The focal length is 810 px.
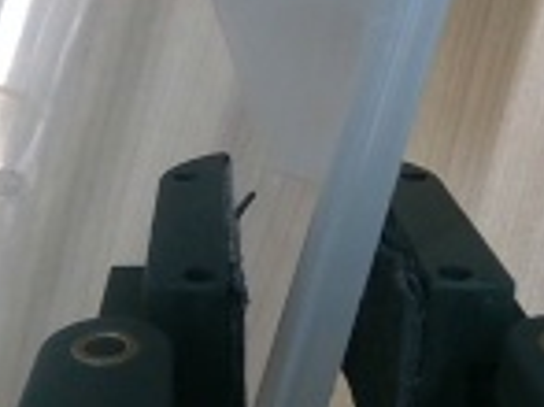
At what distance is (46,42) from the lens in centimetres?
17.7

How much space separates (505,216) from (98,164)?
0.086 meters

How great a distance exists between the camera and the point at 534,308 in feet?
0.534

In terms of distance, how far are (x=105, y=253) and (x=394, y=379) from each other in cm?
9.6

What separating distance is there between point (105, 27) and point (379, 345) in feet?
0.371

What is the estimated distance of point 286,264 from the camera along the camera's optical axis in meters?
0.166

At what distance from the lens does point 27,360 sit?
0.548 feet

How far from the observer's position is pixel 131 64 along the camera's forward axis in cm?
17.5

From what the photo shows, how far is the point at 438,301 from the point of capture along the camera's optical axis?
8.1cm

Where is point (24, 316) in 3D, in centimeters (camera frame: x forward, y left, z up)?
(16.8, 5.3, -2.4)

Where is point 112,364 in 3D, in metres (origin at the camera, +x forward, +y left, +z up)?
(0.073, 0.015, -0.015)

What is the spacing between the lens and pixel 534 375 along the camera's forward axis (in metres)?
0.072

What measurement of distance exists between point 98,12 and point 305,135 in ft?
0.183

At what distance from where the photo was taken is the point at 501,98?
170 millimetres

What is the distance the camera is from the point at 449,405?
8.3cm

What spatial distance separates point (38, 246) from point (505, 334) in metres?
0.117

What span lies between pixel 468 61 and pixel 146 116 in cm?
6.9

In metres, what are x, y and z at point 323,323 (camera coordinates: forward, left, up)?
(0.083, -0.005, -0.013)
